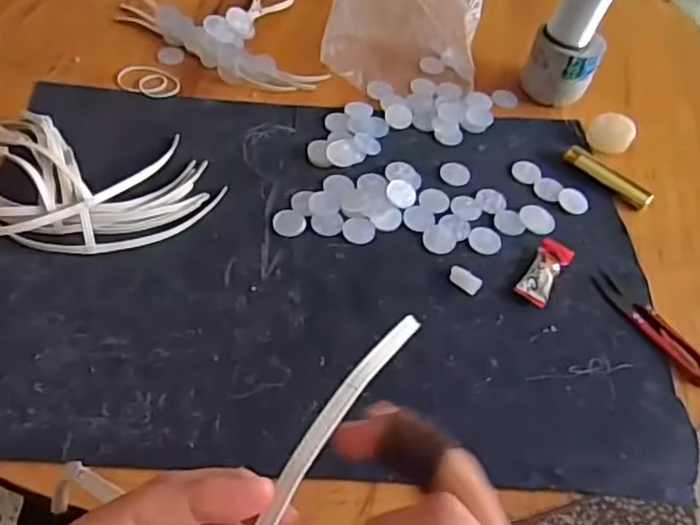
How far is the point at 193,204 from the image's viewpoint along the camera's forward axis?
1.647 feet

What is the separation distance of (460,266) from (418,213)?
62mm

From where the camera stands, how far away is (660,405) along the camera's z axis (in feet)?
1.482

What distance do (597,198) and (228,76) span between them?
0.349m

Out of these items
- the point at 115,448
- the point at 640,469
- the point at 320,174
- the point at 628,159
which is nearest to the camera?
the point at 115,448

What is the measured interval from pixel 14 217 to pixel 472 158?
14.93 inches

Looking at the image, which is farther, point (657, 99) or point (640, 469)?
point (657, 99)

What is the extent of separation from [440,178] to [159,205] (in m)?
0.236

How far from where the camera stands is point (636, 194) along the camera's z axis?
56.4 centimetres

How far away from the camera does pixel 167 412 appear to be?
0.400 m

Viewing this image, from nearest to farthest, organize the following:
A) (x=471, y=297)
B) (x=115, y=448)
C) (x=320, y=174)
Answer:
(x=115, y=448)
(x=471, y=297)
(x=320, y=174)

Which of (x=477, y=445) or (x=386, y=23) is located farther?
(x=386, y=23)

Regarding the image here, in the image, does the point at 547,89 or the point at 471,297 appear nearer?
the point at 471,297

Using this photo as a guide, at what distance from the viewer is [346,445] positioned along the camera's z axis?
0.232 m

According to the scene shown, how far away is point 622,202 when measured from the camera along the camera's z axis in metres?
0.565

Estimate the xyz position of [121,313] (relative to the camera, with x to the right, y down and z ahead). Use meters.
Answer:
(-0.156, 0.035, 0.436)

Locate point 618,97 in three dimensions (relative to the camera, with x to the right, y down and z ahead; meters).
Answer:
(0.272, -0.169, 0.670)

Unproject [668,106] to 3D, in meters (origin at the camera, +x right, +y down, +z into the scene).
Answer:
(0.314, -0.154, 0.653)

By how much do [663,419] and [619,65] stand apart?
0.417m

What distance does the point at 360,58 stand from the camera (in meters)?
0.626

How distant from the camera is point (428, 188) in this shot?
1.777 feet

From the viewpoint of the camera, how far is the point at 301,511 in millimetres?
381

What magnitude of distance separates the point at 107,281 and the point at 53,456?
0.125 metres
